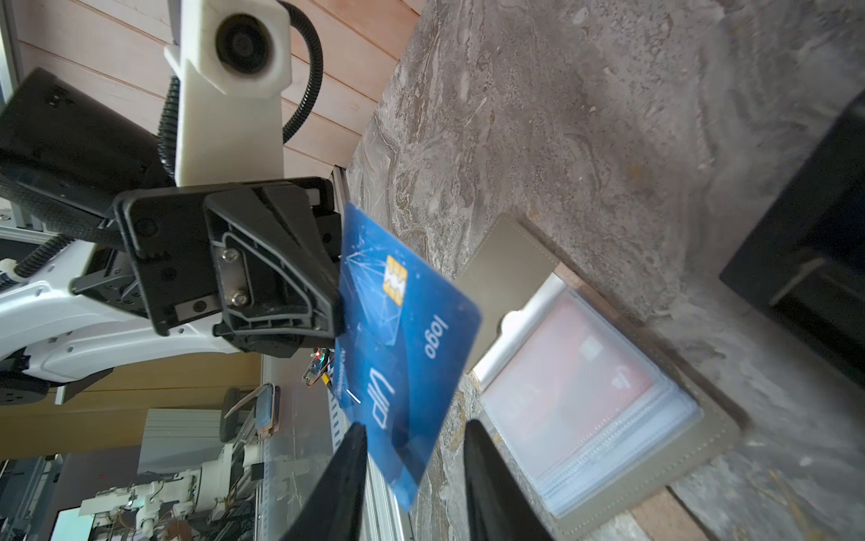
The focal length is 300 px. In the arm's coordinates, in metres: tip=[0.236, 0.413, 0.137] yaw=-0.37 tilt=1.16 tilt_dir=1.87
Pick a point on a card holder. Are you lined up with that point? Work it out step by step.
Card holder: at (608, 398)
Spot straight below the gripper: (409, 438)
Error right in the image ≈ 0.015 m
Error up in the image ≈ 0.008 m
Image right, in the arm's axes = (cos(yaw), sin(yaw)) = (cos(-0.37), sin(-0.37)) = (0.932, -0.362)
Image up, in the arm's axes = (-sin(yaw), cos(yaw)) = (0.362, 0.932)
Move = error right · image right + error up · image up = 0.015 · (0.932, -0.362) + 0.008 · (0.362, 0.932) = (0.017, 0.002) m
New position = tip + move = (0.236, 0.413) + (0.017, 0.002) = (0.253, 0.415) m
Length of the move = √(0.017² + 0.002²) = 0.017 m
Lined up (within 0.02 m)? 0.017 < 0.02, so yes
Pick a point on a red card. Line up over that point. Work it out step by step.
Red card: at (575, 370)
Spot straight below the gripper: (409, 438)
Error right in the image ≈ 0.002 m
Error up in the image ≈ 0.020 m
Image right, in the arm's axes = (cos(yaw), sin(yaw)) = (cos(-0.37), sin(-0.37)) = (0.932, -0.362)
Image up, in the arm's axes = (-sin(yaw), cos(yaw)) = (0.362, 0.932)
Move = error right · image right + error up · image up = 0.002 · (0.932, -0.362) + 0.020 · (0.362, 0.932) = (0.009, 0.018) m
New position = tip + move = (0.236, 0.413) + (0.009, 0.018) = (0.245, 0.431) m
Length of the move = √(0.009² + 0.018²) = 0.02012 m
Lined up to begin with (within 0.02 m)? 0.02012 ≥ 0.02, so no
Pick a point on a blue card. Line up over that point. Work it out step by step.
Blue card: at (407, 328)
Spot straight below the gripper: (409, 438)
Error right in the image ≈ 0.020 m
Error up in the image ≈ 0.028 m
Image right, in the arm's axes = (cos(yaw), sin(yaw)) = (cos(-0.37), sin(-0.37)) = (0.932, -0.362)
Image up, in the arm's axes = (-sin(yaw), cos(yaw)) = (0.362, 0.932)
Move = error right · image right + error up · image up = 0.020 · (0.932, -0.362) + 0.028 · (0.362, 0.932) = (0.029, 0.019) m
New position = tip + move = (0.236, 0.413) + (0.029, 0.019) = (0.265, 0.432) m
Length of the move = √(0.029² + 0.019²) = 0.035 m
Lined up to begin with (within 0.02 m)? 0.035 ≥ 0.02, so no
